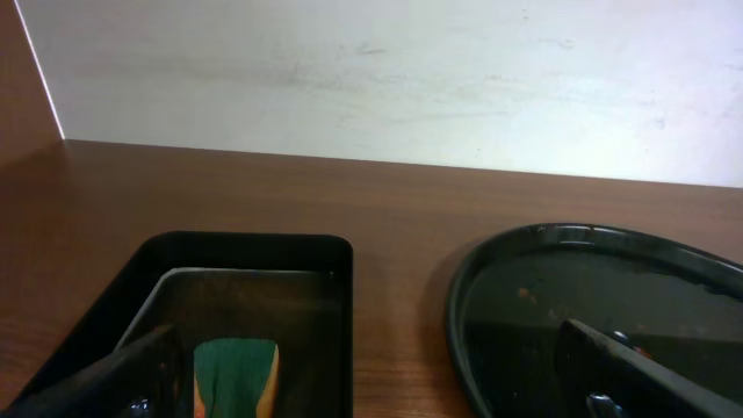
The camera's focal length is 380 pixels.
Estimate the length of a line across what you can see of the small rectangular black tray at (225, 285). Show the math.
Actual span ≈ 18.9 cm
Opposite edges: (80, 320), (350, 327)
Apparent span = √((350 - 80)² + (327 - 320)²) = 270 px
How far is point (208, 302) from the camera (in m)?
0.329
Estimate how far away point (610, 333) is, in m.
0.324
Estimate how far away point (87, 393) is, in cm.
6.4
